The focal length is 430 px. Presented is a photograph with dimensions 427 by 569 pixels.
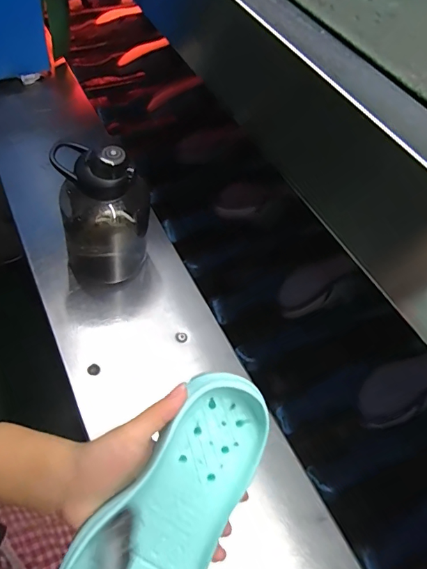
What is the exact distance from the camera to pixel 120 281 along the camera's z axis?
0.666 m

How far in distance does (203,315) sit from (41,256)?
280 millimetres

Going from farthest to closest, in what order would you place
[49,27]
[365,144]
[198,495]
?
[49,27] → [365,144] → [198,495]

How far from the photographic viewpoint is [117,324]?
0.633m

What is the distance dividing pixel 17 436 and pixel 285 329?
1.575 feet

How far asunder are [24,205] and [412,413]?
69.3cm

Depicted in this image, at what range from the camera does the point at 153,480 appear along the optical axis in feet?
1.020

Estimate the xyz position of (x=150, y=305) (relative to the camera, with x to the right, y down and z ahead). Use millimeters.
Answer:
(-105, 30, 661)

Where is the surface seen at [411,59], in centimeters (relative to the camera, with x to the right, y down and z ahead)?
(14.3, -17.0, 34.4)

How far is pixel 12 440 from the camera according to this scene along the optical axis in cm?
31.6

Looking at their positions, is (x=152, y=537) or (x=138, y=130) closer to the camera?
(x=152, y=537)

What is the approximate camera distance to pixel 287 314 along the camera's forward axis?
726 mm

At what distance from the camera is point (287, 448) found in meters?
0.582

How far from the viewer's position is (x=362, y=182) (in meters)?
0.777

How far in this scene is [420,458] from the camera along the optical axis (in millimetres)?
649

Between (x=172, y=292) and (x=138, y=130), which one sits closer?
(x=172, y=292)

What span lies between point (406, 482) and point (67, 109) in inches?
40.59

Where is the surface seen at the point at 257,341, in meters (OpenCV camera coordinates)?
(0.062, 0.091, 0.726)

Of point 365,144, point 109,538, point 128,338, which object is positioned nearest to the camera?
point 109,538

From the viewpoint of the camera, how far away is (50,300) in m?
0.636

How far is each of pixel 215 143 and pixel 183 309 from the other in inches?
16.97

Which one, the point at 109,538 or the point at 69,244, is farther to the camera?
the point at 69,244

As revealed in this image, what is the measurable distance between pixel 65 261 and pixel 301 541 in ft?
1.615
